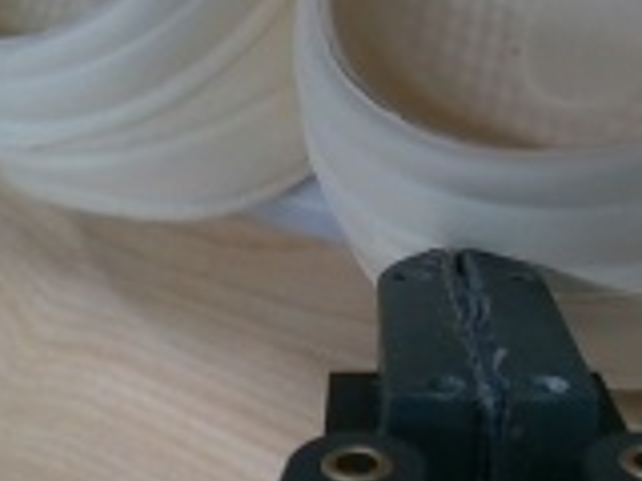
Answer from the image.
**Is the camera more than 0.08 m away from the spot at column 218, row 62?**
yep

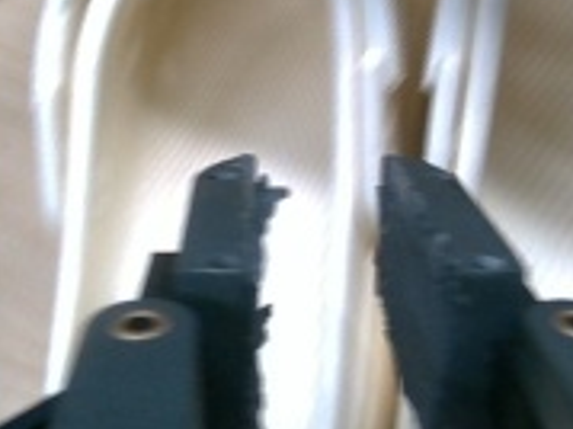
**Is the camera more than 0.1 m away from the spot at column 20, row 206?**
yep

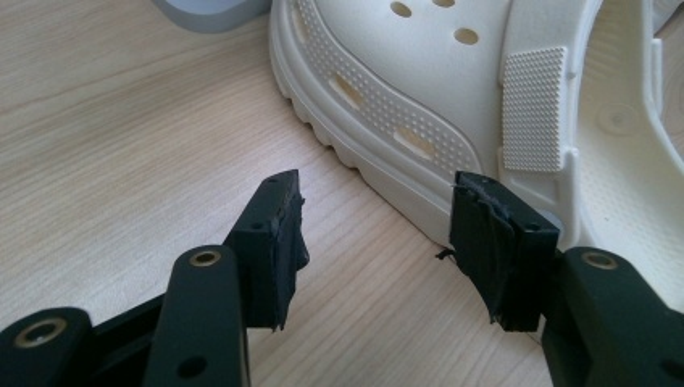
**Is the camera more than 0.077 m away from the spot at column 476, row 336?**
yep

